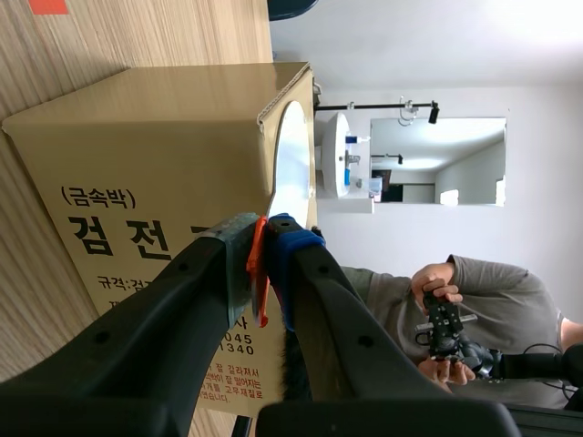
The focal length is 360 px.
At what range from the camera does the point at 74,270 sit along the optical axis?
0.550ft

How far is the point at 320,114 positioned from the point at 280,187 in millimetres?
2337

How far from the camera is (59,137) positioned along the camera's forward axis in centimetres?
12.5

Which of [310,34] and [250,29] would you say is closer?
[250,29]

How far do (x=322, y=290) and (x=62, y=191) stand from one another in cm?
11.7

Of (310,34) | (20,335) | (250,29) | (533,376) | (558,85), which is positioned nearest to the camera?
(20,335)

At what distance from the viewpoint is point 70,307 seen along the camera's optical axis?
0.17m

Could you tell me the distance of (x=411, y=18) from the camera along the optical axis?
162.6 cm

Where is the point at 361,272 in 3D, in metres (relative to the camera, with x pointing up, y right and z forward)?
(-0.177, 0.201, 1.119)

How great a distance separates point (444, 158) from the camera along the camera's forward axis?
2.45 m

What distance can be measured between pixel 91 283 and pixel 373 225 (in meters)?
2.41

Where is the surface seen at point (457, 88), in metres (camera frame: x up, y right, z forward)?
(0.843, 1.061, 2.332)

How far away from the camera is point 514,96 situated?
2.26 meters

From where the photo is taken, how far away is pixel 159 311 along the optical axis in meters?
0.07

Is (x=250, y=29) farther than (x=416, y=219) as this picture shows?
No

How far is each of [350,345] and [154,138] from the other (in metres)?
0.09

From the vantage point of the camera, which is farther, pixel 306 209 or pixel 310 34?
pixel 310 34

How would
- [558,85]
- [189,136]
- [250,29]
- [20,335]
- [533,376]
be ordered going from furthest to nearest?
1. [558,85]
2. [533,376]
3. [250,29]
4. [20,335]
5. [189,136]

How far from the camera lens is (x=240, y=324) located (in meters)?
0.16

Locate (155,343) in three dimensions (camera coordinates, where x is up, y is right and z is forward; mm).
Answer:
(-25, -27, 69)

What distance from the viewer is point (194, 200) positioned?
127 mm

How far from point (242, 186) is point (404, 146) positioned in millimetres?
2537

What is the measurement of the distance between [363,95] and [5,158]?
2524 millimetres
